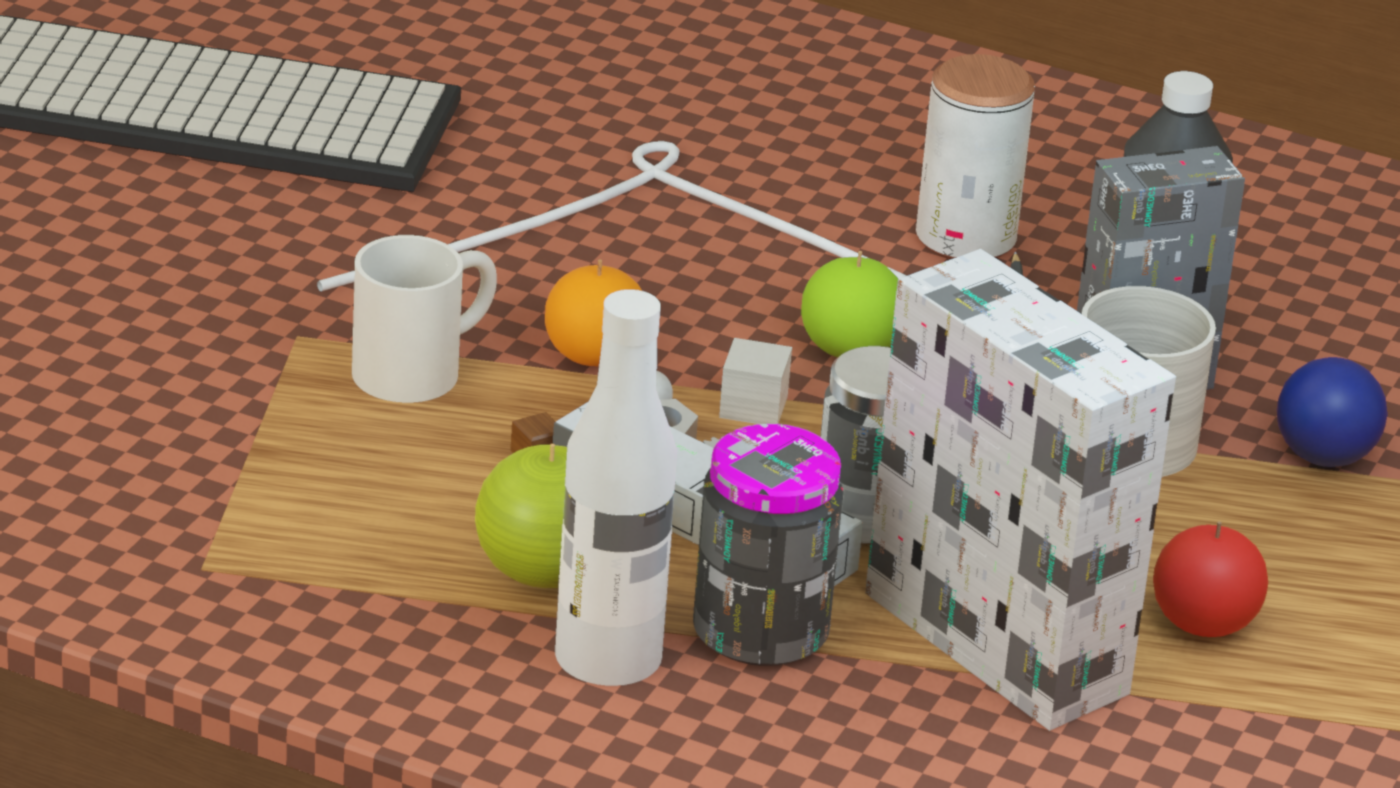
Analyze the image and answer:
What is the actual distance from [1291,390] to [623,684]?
18.95 inches

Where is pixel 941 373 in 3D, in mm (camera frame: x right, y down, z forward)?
(133, -11, 2485)

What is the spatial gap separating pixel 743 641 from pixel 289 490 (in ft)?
1.010

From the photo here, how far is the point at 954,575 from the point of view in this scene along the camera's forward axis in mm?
2532

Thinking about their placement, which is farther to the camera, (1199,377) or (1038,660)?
(1199,377)

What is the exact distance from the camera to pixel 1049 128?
121.65 inches

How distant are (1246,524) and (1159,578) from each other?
0.449 feet

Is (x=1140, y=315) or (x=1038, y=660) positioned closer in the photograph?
(x=1038, y=660)

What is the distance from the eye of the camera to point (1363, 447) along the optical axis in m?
2.723

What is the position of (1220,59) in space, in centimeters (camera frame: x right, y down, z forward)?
(60.2, -38.7, 522.0)

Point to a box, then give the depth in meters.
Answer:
[1017,486], 2.462 meters

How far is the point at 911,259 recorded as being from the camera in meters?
2.930

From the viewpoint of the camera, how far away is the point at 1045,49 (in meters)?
5.212

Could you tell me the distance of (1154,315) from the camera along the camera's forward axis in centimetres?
275.5

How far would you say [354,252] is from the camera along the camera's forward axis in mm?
2891

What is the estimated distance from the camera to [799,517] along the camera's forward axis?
248.5cm

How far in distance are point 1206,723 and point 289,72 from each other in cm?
86.9

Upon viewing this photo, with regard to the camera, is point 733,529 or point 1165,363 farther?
point 1165,363

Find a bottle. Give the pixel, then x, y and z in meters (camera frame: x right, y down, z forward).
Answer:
[618,508], at (-0.044, 0.062, 2.451)
